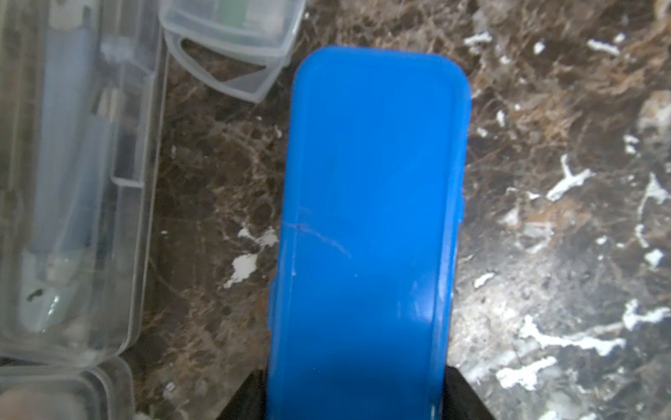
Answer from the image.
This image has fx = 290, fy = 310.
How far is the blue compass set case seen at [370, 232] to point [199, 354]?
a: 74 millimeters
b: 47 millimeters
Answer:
a
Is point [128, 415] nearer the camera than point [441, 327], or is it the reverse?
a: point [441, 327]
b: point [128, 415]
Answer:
a
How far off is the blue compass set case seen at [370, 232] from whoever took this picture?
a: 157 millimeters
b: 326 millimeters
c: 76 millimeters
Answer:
c
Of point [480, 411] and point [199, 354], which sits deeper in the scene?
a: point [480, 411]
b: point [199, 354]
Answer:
b
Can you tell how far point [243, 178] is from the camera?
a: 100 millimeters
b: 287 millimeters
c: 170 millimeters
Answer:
a
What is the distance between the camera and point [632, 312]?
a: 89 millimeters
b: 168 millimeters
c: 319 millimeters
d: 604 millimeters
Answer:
a
